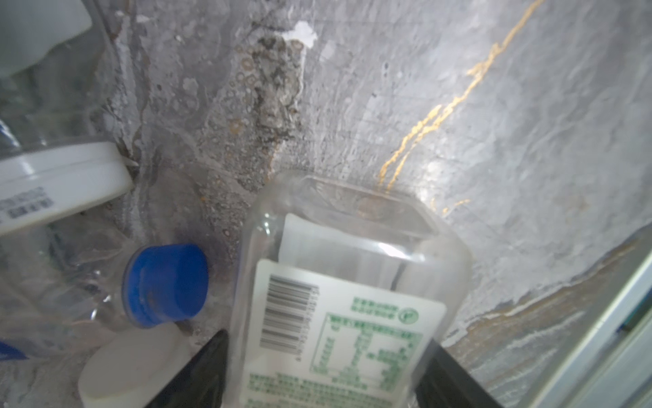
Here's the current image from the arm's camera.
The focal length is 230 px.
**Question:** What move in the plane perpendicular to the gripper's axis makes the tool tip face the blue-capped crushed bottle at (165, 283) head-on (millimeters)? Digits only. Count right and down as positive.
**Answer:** (-59, -24)

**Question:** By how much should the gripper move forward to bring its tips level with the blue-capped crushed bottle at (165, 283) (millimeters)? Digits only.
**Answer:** 7

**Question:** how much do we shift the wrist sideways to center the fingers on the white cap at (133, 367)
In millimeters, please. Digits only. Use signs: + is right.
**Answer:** -81

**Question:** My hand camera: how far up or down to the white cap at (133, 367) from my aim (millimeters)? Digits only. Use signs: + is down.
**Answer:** 16

